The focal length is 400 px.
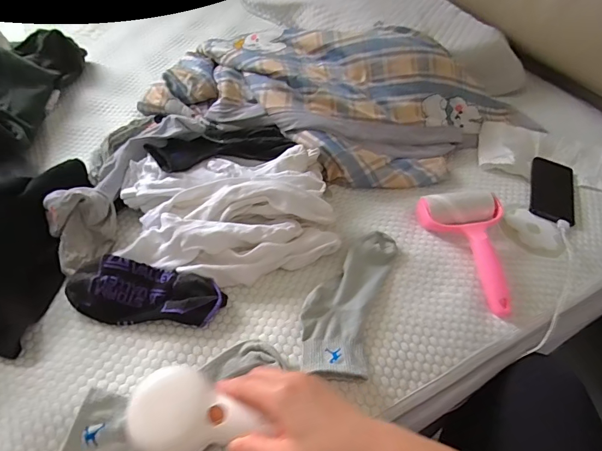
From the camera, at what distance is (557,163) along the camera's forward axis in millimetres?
712

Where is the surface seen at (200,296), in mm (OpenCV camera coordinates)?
(-121, 85, 475)

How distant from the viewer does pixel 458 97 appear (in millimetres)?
731

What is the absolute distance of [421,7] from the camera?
0.94m

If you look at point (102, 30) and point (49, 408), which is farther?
point (102, 30)

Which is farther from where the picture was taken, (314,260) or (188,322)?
(314,260)

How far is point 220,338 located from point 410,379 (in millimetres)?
223

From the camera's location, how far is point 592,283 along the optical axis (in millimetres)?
569

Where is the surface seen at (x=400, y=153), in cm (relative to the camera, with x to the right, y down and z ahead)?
(17.2, -12.5, 68.9)

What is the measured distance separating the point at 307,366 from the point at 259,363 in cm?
5.4

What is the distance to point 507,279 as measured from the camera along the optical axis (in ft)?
1.79

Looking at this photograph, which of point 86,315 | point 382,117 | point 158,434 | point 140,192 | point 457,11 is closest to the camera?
point 158,434

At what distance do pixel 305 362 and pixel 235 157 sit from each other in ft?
1.11

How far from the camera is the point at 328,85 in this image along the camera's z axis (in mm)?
695

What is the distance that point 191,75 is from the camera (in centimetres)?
75.7

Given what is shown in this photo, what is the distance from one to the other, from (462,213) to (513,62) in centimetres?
49.3

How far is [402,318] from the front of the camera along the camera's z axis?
1.614 ft

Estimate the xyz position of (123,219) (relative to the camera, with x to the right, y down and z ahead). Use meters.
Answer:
(-0.261, -0.008, 0.582)

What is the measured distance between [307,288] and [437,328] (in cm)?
16.8

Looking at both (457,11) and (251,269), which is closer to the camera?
(251,269)

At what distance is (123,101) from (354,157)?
0.49 m

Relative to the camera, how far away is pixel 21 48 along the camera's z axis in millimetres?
793

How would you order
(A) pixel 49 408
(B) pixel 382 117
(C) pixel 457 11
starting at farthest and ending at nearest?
(C) pixel 457 11
(B) pixel 382 117
(A) pixel 49 408
